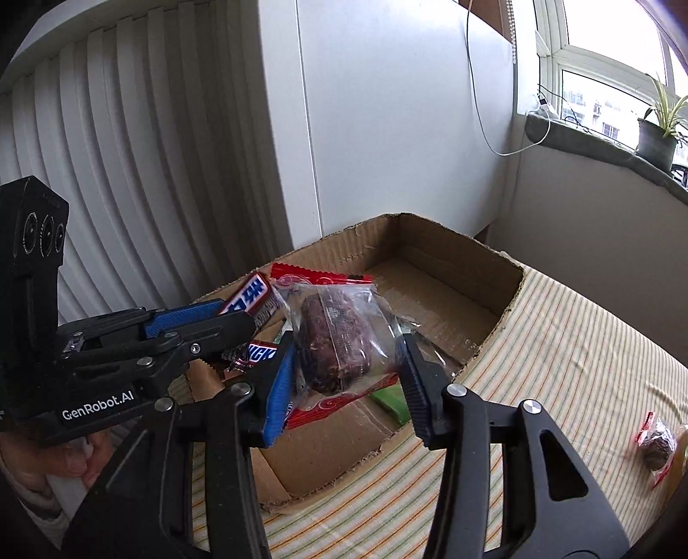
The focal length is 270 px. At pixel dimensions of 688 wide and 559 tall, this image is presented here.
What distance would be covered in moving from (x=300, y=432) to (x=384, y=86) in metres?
0.333

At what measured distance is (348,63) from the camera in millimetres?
197

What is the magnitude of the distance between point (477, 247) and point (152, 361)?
9.92 inches

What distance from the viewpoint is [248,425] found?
6.1 cm

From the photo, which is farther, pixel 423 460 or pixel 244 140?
pixel 244 140

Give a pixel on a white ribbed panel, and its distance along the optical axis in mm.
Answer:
[129, 181], 220 mm

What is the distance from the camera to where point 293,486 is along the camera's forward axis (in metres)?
0.128

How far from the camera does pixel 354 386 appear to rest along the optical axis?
91mm

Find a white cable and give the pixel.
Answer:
(481,127)

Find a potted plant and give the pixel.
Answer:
(660,129)

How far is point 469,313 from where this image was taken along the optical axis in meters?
0.236

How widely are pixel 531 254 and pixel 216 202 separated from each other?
77.3 cm

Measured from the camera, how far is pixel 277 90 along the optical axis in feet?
0.549

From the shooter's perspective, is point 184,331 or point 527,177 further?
point 527,177

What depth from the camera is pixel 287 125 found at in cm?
18.9

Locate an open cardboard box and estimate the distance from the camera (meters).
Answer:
(434, 267), 0.277 meters

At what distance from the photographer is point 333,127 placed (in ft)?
0.736

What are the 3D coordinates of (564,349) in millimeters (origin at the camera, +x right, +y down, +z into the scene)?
(213, 76, 184)

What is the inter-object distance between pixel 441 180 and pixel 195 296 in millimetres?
422

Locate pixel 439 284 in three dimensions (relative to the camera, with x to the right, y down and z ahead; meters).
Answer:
(0.100, 0.013, 0.272)

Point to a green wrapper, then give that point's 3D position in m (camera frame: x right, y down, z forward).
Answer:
(391, 402), at (0.034, 0.094, 0.173)

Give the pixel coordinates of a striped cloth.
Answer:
[572,366]

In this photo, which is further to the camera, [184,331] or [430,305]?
[430,305]
